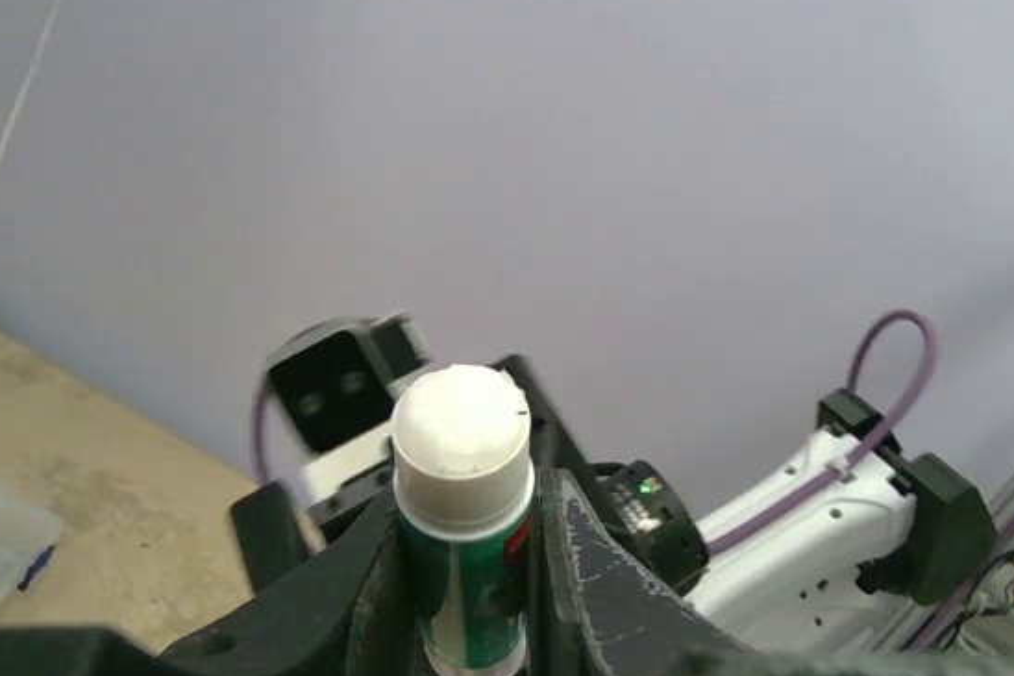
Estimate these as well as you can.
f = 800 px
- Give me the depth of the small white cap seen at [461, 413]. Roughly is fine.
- 0.10 metres or so.
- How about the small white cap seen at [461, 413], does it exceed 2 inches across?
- No.
